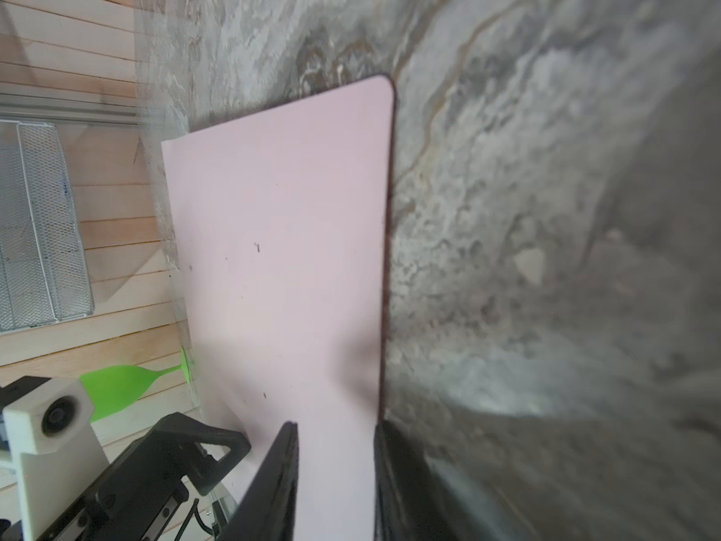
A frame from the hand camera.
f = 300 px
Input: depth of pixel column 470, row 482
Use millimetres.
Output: about 74 mm
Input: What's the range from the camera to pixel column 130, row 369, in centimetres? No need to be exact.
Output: about 54 cm
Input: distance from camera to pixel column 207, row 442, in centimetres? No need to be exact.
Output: about 22 cm
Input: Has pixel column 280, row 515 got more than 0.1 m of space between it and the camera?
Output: no
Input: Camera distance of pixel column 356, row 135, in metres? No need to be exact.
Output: about 0.08 m
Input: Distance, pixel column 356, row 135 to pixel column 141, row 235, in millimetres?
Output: about 768 mm
